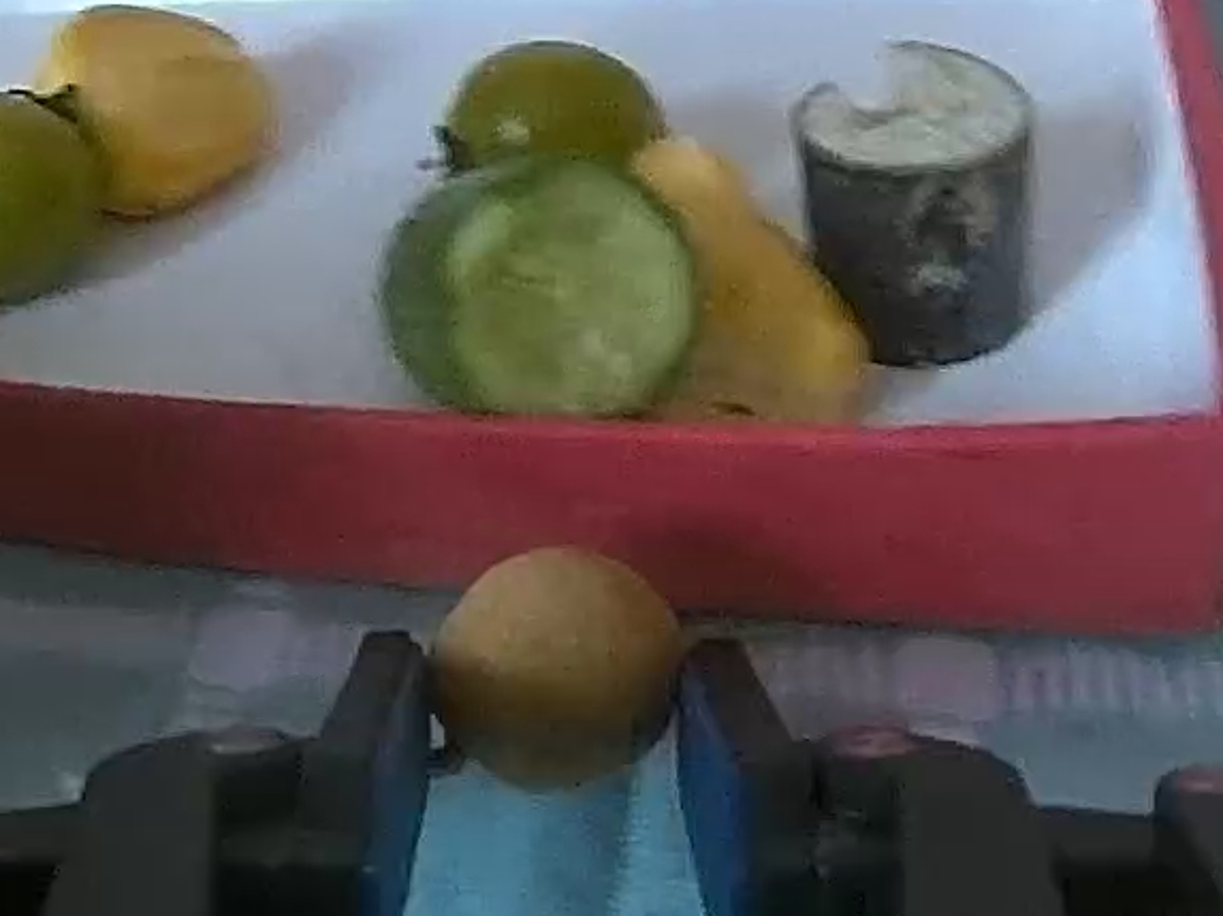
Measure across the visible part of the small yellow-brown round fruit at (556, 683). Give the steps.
Real size: about 2.2 cm
Endpoints: (556, 549), (556, 786)
Size in the image = 786 - 549 = 237 px
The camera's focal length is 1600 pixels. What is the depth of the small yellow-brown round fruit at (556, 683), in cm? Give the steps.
Depth = focal length * real size / size in the image = 1600 * 2.2 / 237 = 14.9 cm
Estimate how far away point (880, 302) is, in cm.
22.2
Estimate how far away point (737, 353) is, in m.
0.201
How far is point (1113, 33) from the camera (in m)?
0.303
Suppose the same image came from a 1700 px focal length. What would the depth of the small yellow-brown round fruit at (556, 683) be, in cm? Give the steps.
Depth = focal length * real size / size in the image = 1700 * 2.2 / 237 = 15.8 cm
